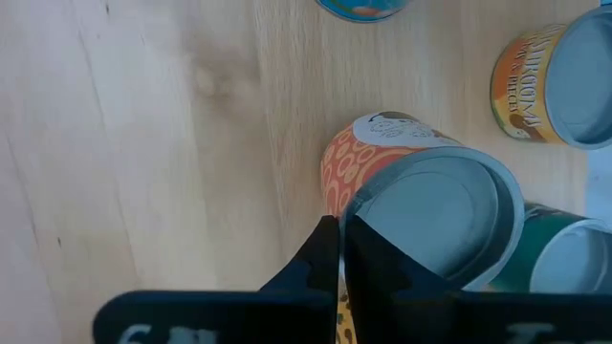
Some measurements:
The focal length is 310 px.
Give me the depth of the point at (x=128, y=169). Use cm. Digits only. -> 18.0
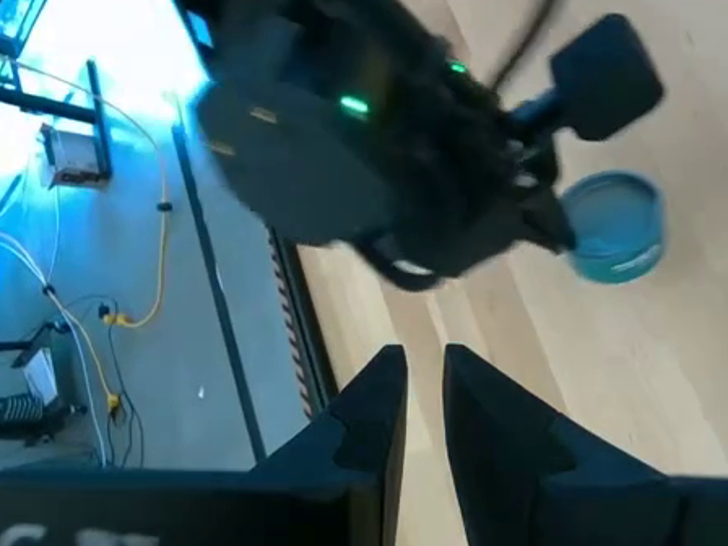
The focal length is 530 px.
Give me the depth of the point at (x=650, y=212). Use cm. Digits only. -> 31.0
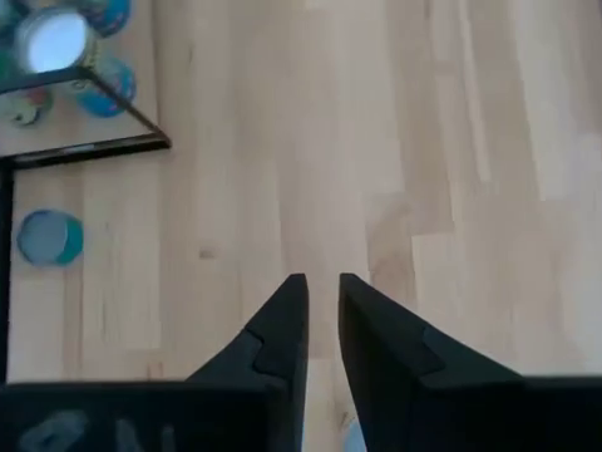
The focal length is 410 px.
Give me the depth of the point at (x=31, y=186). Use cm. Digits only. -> 48.9
